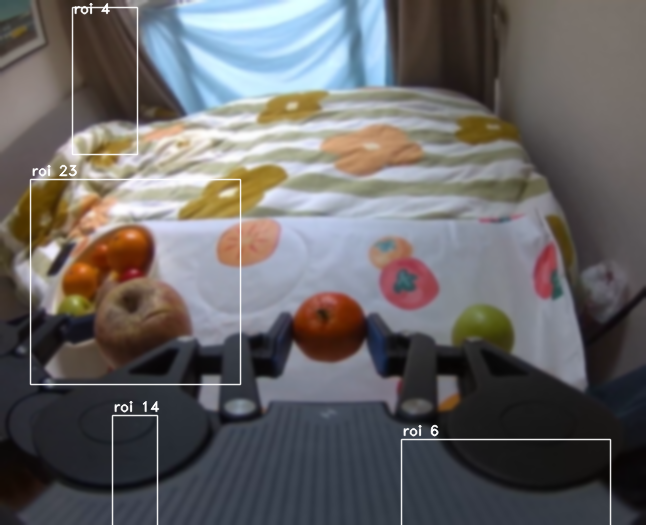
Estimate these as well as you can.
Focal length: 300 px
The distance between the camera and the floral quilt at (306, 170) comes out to 0.76 meters.
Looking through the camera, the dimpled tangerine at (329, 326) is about 0.12 meters away.
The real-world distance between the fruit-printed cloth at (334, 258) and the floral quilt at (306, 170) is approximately 0.49 meters.
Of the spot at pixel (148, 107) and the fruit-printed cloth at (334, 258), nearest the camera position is the fruit-printed cloth at (334, 258).
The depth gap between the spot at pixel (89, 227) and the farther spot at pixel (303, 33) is 0.41 meters.
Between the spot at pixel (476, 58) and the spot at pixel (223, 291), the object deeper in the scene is the spot at pixel (476, 58).
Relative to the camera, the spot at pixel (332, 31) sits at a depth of 1.18 meters.
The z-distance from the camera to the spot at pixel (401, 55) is 1.12 meters.
